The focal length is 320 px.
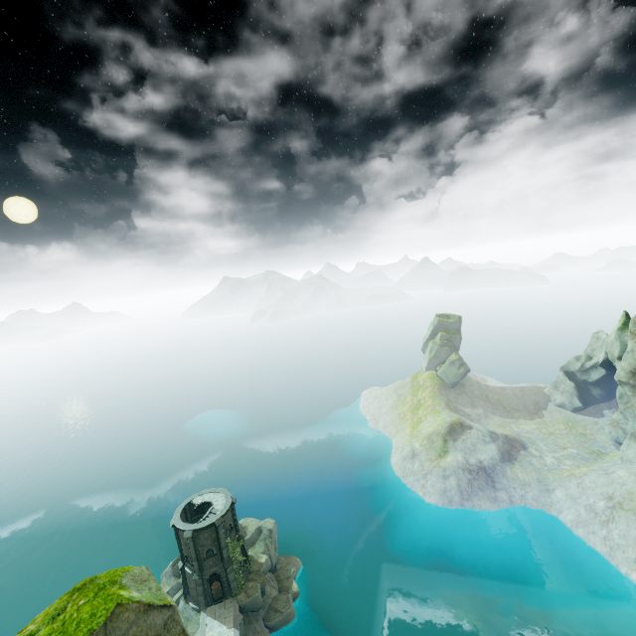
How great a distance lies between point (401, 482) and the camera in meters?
60.4

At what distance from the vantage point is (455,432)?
6216 cm

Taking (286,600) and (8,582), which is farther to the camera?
(8,582)

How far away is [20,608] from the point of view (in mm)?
56250

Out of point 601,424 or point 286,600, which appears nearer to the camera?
point 286,600

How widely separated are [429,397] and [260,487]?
4564 cm

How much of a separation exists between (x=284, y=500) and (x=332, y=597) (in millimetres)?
25573

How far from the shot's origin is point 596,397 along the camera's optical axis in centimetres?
6581

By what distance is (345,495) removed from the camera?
65812 millimetres

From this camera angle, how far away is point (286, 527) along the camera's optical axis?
6456 centimetres

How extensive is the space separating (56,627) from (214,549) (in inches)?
1580

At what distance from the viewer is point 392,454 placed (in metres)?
68.8

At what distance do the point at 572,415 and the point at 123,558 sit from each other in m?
97.0

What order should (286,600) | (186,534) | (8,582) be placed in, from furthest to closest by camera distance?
(8,582) > (286,600) > (186,534)

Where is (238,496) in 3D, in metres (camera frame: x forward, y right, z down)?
(75.56, -19.01, 42.39)

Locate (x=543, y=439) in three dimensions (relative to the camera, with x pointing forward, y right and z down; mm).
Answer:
(62906, 44526, 24081)

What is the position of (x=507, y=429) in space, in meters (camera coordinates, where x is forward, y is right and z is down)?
(67.00, 39.89, 23.55)

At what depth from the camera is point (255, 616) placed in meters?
37.8

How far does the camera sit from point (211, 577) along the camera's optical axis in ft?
121

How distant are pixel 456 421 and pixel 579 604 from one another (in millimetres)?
29063

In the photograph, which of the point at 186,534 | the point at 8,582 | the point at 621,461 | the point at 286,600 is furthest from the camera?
the point at 8,582

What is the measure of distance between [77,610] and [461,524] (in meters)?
60.0
